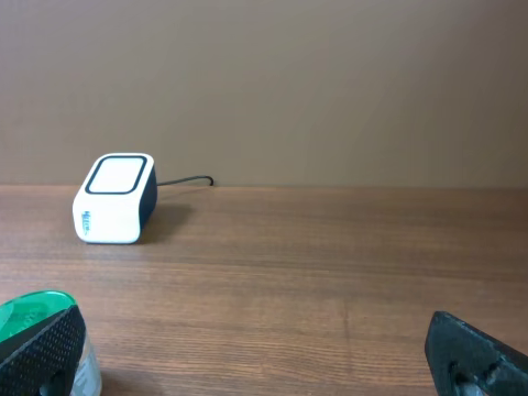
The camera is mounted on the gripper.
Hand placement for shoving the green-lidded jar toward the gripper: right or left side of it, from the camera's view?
Left

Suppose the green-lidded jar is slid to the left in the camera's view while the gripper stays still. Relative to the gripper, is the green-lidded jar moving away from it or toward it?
Away from it

